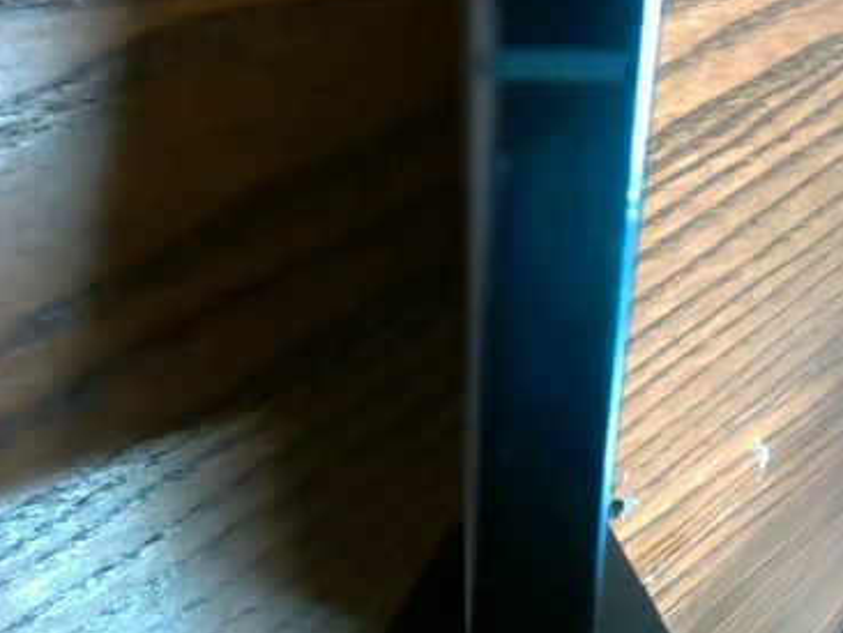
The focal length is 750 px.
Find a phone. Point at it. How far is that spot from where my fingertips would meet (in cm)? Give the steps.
Where the fingertips would meet: pixel (490, 558), depth ≈ 9.5 cm
Phone: pixel (565, 293), depth ≈ 5.7 cm
Forward = object depth - fingertip depth = 5.7 - 9.5 = -3.8 cm
Right of the fingertips ≈ 0.6 cm
Down from the fingertips ≈ -3.4 cm
Straight-line distance = sqrt(forward^2 + right^2 + down^2) = sqrt((-3.8)^2 + 0.6^2 + (-3.4)^2) = 5.1 cm
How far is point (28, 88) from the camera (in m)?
0.067
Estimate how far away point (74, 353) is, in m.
0.078
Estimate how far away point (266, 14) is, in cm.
7.8
